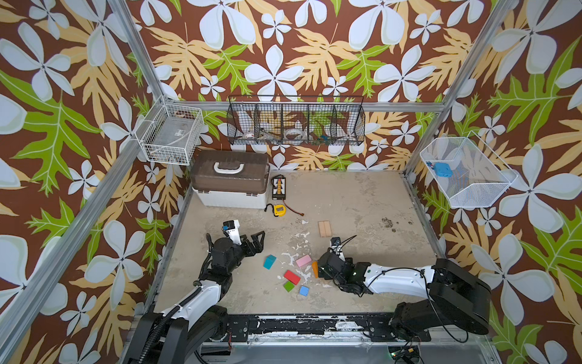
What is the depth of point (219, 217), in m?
1.051
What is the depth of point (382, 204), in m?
1.093
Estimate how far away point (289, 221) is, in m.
1.028
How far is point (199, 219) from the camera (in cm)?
104.1
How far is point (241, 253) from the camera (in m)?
0.756
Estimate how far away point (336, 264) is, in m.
0.672
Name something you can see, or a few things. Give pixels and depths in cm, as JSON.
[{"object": "blue block", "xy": [304, 291], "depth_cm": 83.1}, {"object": "red black cable", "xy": [302, 214], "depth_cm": 105.5}, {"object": "teal wedge block", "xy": [268, 261], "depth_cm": 88.9}, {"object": "white wire basket", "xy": [170, 134], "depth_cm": 86.9}, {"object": "brown lid tool box", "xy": [219, 178], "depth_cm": 91.6}, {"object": "black base rail", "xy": [235, 327], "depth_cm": 75.2}]
